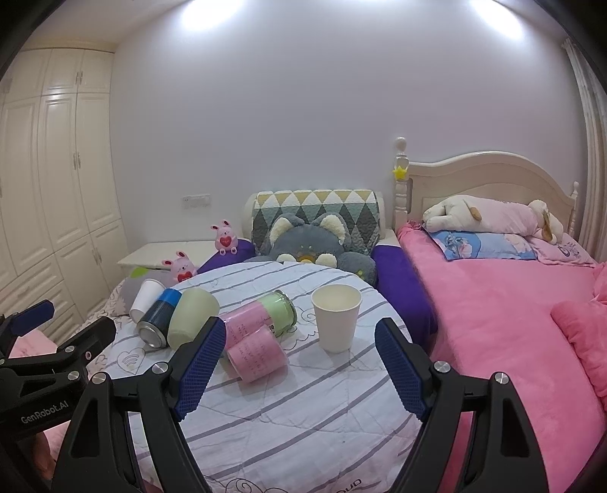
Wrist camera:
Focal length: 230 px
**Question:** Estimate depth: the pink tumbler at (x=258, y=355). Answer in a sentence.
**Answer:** The pink tumbler at (x=258, y=355) sits 27.4 centimetres from the camera.

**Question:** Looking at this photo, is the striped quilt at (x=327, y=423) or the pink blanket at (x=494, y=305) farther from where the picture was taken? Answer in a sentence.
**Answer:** Out of the striped quilt at (x=327, y=423) and the pink blanket at (x=494, y=305), the one further from the camera is the pink blanket.

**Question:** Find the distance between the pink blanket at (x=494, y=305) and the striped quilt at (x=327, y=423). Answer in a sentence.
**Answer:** The Euclidean distance from the pink blanket at (x=494, y=305) to the striped quilt at (x=327, y=423) measures 67.8 centimetres.

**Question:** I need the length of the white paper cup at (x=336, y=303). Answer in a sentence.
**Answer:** Along its longest axis, the white paper cup at (x=336, y=303) measures 10.2 centimetres.

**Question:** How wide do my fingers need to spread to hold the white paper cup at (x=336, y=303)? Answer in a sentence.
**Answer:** A grasp on the white paper cup at (x=336, y=303) requires a jaw opening of about 5.4 centimetres.

